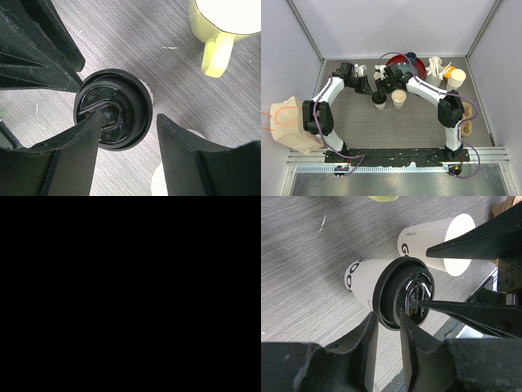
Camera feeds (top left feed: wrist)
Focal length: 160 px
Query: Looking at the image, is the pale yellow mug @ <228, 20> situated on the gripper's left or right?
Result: Right.
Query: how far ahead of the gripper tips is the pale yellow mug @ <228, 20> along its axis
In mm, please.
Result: 47 millimetres.
